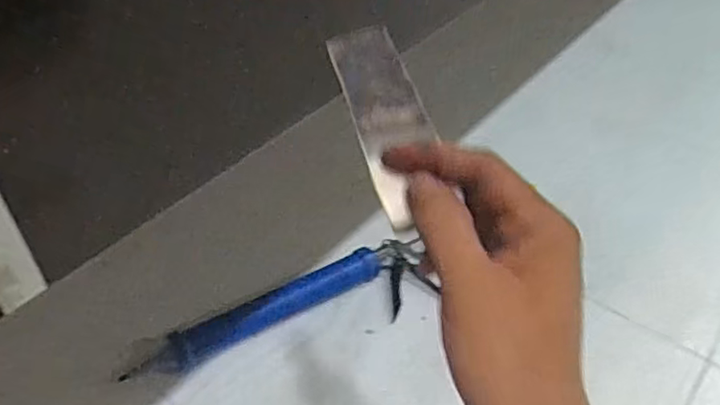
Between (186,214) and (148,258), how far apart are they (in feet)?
0.30

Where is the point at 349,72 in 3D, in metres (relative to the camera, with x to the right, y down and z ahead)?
(-0.005, -0.064, 0.309)

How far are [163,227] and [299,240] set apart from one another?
0.22m

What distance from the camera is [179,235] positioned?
3.329 ft

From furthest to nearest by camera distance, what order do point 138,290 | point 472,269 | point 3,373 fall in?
point 138,290 → point 3,373 → point 472,269

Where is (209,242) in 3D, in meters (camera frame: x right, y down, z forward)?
(-0.249, 0.066, 1.034)

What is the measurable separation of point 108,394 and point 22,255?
68.8 centimetres

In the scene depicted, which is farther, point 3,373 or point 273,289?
point 273,289

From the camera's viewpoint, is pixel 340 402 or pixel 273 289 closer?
pixel 340 402

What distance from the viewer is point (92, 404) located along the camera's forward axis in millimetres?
919

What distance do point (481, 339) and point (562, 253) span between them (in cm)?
5.0

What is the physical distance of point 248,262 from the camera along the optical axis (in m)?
1.06

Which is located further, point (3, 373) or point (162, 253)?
point (162, 253)

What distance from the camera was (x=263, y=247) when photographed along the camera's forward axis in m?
1.06

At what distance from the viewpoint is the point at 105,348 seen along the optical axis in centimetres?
94.6

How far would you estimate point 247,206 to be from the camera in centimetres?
105.3

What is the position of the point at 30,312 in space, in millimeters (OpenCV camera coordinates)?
(-461, 153, 875)

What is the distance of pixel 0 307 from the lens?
333mm

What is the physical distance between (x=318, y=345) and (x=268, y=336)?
86 mm

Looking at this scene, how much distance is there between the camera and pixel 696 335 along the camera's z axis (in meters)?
1.05

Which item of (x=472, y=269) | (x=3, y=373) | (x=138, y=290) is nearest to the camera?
(x=472, y=269)

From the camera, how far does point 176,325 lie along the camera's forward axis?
1.01m

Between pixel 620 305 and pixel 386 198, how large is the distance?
1.00 meters
